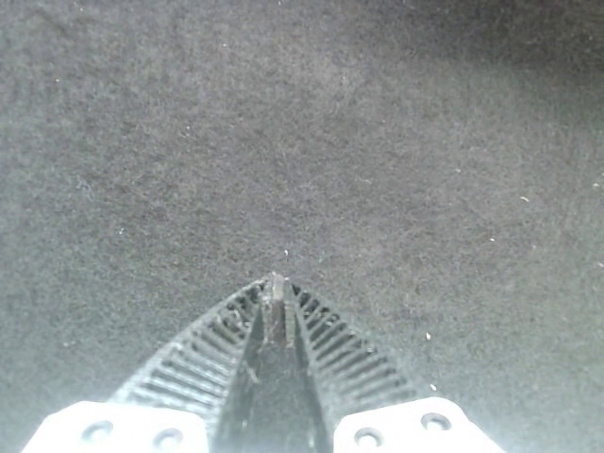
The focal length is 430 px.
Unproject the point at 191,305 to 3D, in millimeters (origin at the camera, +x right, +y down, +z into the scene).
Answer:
(-40, 32, 159)

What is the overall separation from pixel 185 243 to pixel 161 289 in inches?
0.74

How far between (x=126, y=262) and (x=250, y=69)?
0.294ft

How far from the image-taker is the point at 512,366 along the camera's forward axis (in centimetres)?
14.4

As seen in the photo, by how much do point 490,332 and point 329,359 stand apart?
0.078 metres

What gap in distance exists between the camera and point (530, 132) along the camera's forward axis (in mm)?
157

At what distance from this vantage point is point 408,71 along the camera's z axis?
165 mm

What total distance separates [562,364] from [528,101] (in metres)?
0.093

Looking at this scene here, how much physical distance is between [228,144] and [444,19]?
0.096m

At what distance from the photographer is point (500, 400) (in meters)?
0.143

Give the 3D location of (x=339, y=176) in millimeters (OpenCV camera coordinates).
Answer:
(15, -16, 161)

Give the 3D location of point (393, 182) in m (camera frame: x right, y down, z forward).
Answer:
(0.035, -0.014, 0.158)

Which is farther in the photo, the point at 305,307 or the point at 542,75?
the point at 542,75

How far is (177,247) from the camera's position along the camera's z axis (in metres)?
0.163

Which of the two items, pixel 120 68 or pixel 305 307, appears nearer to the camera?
pixel 305 307

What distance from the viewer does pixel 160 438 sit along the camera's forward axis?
7.2cm

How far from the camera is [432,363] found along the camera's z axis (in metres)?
0.147

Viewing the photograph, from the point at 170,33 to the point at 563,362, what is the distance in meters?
0.191

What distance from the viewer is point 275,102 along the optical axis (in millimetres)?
168

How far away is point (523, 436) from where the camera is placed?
0.141 m
